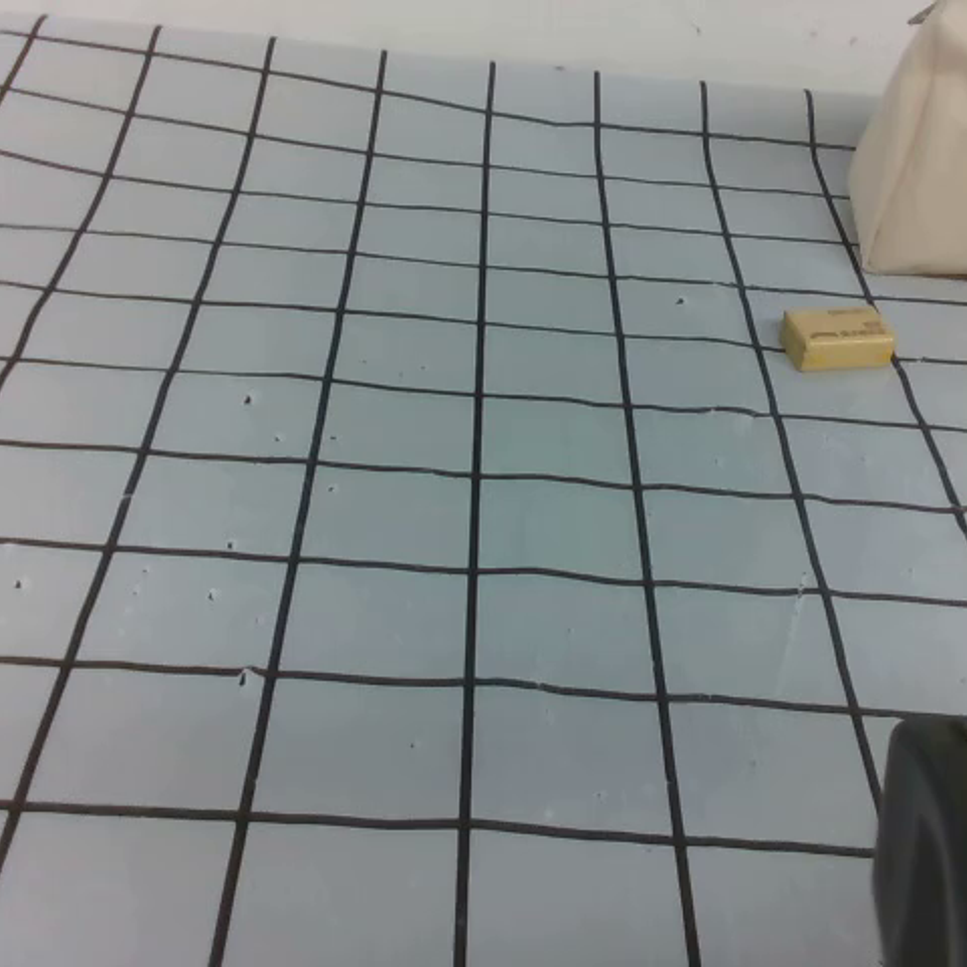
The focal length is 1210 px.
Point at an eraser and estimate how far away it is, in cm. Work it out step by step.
Pixel: (818, 337)
Endpoints: (782, 340), (893, 336)
Apparent size = sqrt((893 - 782)^2 + (340 - 336)^2) = 111 px
True size: about 3.6 cm
Depth = focal length * true size / apparent size = 1210 * 3.6 / 111 = 39.2 cm
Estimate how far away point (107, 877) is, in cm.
25.5
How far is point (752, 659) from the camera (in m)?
0.315
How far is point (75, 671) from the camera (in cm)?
29.2
